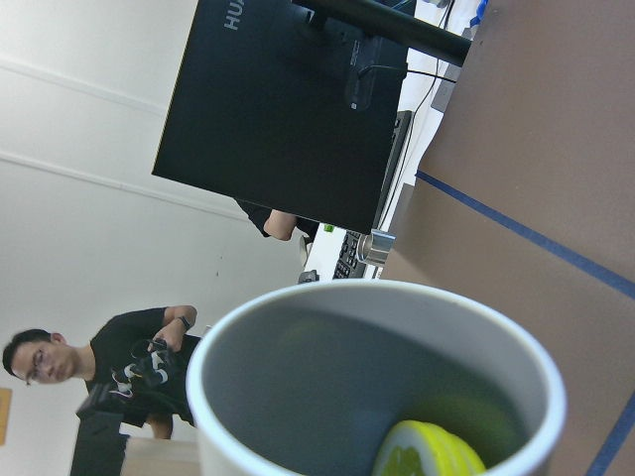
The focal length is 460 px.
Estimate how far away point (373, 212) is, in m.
0.683
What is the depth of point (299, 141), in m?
0.640
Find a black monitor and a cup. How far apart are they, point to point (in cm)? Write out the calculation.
Black monitor: at (281, 119), depth ≈ 63.2 cm
Cup: at (303, 377), depth ≈ 14.9 cm
Difference in the image plane ≈ 21.2 cm
Depth difference = 63.2 - 14.9 = 48.3 cm
Straight-line distance = √(difference in the image plane² + depth difference²) = √(21.2² + 48.3²) = 52.7 cm
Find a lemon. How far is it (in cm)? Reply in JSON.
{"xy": [418, 448], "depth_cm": 13.8}
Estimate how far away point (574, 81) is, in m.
0.411
